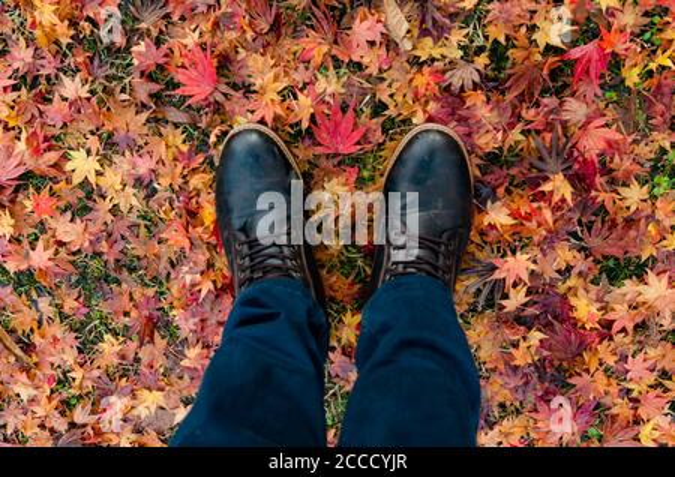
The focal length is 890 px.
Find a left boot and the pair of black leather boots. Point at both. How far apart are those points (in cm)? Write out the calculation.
Left boot: at (243, 215), depth ≈ 104.8 cm
Pair of black leather boots: at (405, 173), depth ≈ 103.6 cm
Offset across the image ≈ 19.6 cm
Depth offset = 104.8 - 103.6 = 1.2 cm
Distance = √(offset across the image² + depth offset²) = √(19.6² + 1.2²) = 19.6 cm
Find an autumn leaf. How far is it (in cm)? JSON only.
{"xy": [197, 75], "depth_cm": 102.0}
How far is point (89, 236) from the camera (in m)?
1.08
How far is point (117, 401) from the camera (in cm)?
112.7
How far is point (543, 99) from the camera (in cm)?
99.4
